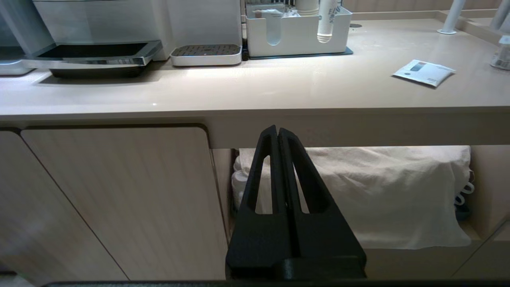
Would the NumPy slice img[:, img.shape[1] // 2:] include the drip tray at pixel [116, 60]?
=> No
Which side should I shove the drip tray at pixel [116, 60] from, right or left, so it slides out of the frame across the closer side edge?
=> Right
